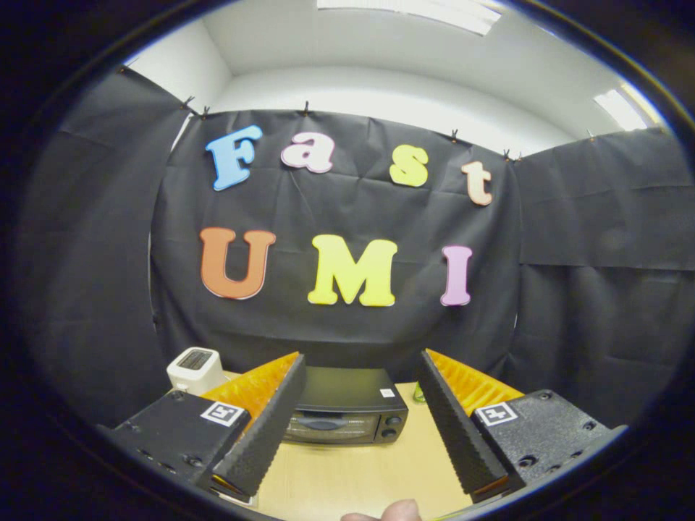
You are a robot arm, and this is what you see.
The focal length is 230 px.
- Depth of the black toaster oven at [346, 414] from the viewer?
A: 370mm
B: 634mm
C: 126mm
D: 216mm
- A
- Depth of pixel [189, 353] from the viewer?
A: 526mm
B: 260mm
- A
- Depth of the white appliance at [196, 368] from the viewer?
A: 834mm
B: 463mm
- B
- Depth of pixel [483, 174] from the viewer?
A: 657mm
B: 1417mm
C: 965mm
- C
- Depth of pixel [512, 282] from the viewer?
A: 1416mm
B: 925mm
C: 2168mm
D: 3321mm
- B
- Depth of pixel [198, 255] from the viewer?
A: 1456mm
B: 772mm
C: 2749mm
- B
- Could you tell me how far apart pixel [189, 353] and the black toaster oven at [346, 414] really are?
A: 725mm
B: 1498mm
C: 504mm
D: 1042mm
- C
